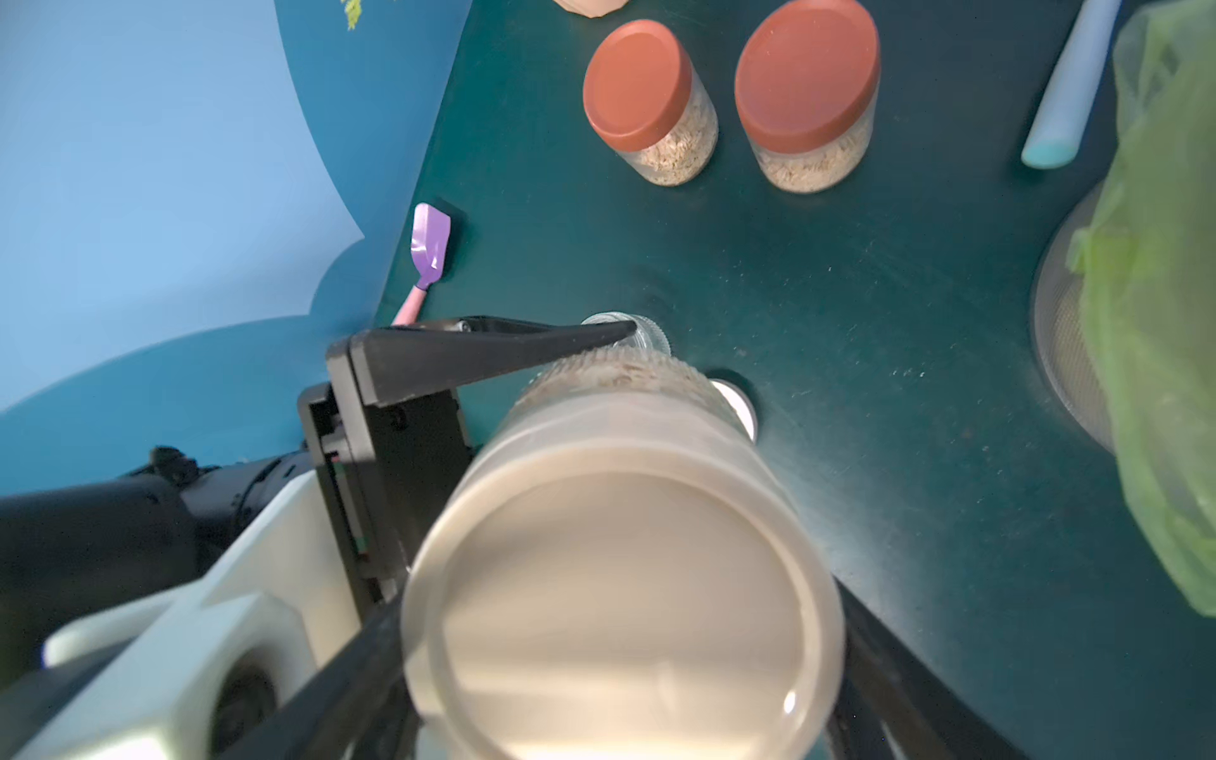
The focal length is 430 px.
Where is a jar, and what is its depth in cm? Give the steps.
Pixel: (648, 106)
Endpoints: (597, 132), (700, 80)
Size in the image = sqrt((700 - 597)^2 + (132 - 80)^2) = 115 px
Real size: about 8.4 cm
Distance from the camera = focal length * real size / size in the image = 430 * 8.4 / 115 = 31.4 cm
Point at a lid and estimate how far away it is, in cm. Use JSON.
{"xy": [808, 61], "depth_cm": 25.3}
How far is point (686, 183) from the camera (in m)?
0.407
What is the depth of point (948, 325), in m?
0.311
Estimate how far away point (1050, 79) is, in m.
0.270
